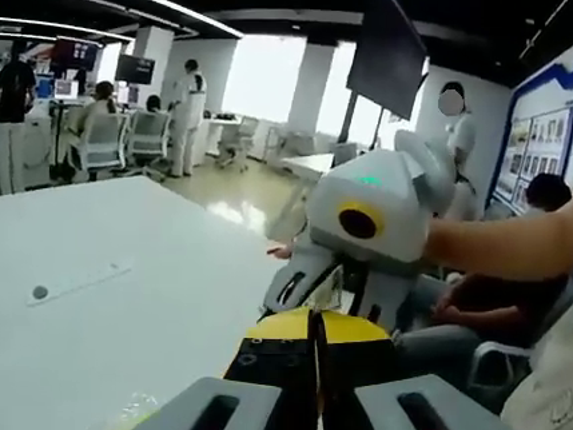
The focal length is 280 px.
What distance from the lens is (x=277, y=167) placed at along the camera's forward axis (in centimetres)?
529.8

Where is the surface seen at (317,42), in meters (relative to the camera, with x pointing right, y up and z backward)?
(0.534, 3.301, -4.681)

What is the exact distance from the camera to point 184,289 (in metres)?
0.61

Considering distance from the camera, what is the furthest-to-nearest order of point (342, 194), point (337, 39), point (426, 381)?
point (337, 39)
point (342, 194)
point (426, 381)

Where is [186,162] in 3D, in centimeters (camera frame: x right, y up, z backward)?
(-148.8, 73.8, -394.0)

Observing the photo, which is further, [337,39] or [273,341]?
[337,39]

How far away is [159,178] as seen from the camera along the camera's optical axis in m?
3.59

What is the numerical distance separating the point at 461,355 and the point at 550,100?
2.80 m

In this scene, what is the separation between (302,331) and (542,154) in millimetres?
3154

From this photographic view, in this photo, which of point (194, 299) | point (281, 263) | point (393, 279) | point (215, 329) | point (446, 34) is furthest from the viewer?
point (446, 34)

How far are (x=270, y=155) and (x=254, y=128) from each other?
658 millimetres

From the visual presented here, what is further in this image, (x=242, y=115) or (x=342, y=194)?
(x=242, y=115)

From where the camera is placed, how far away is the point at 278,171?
17.653ft

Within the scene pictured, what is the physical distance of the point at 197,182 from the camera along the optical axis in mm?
3840

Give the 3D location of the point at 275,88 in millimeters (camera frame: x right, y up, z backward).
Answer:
(-247, 2461, -5172)

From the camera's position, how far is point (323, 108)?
16.034 ft

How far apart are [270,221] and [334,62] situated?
3.42 m

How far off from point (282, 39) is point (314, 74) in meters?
1.09

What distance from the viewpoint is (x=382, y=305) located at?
16.7 cm

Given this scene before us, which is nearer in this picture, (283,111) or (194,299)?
(194,299)

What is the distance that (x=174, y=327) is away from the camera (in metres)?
0.49

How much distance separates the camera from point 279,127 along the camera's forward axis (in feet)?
16.94

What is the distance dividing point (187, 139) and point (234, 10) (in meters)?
2.74
